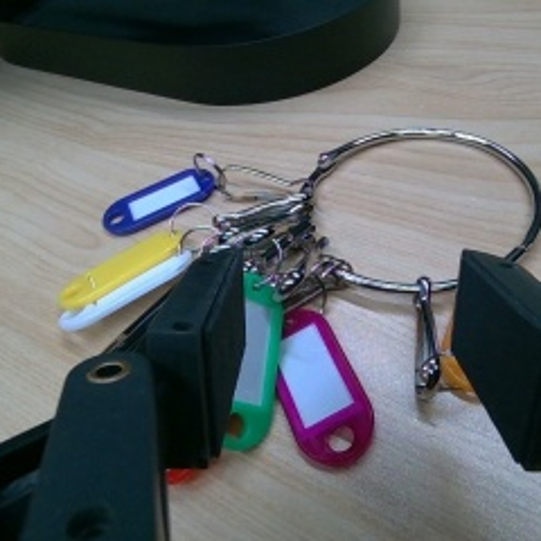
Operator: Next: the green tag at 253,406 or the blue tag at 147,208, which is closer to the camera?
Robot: the green tag
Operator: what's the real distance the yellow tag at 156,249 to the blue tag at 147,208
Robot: 29 millimetres
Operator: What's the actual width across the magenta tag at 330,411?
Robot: 20 millimetres
